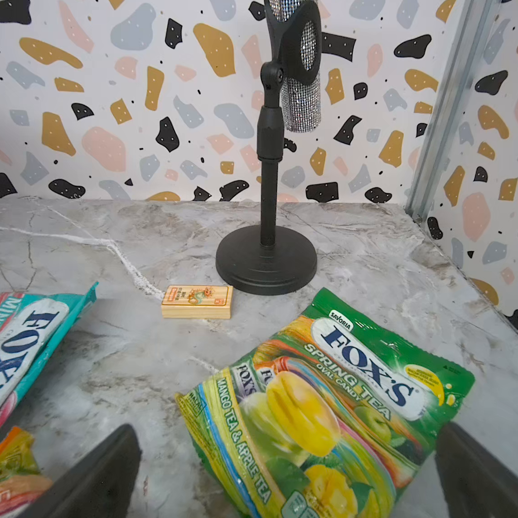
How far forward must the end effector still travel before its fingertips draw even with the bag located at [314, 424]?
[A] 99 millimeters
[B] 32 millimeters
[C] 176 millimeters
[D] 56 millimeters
[D]

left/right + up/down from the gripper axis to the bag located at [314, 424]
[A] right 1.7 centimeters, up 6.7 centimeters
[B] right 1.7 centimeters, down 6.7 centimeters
[B]

